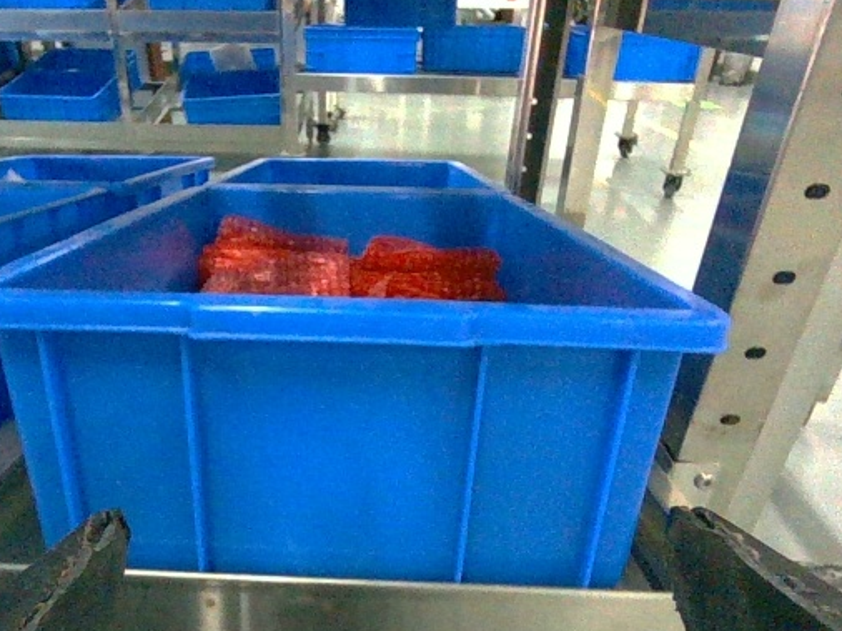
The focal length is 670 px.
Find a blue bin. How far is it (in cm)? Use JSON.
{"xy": [338, 407], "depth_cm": 32.0}
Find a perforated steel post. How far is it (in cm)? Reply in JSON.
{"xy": [787, 257], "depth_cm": 38.5}
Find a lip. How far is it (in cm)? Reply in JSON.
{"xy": [338, 322], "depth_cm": 29.3}
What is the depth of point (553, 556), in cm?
35.1
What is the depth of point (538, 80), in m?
0.925
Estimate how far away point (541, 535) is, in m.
0.347
